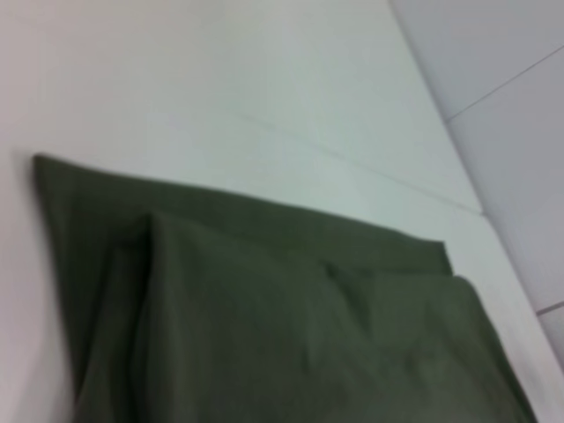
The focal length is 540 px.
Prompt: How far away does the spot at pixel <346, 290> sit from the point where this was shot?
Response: Approx. 45.4 centimetres.

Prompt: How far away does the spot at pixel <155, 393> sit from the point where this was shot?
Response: Approx. 24.9 centimetres.

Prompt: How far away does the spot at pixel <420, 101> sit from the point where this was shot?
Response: Approx. 92.0 centimetres.

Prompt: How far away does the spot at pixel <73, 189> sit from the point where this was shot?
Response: Approx. 29.4 centimetres.

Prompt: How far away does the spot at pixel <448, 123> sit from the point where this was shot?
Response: Approx. 96.4 centimetres.

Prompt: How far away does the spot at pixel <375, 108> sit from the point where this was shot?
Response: Approx. 73.3 centimetres.

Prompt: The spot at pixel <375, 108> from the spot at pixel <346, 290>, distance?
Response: Approx. 35.6 centimetres.

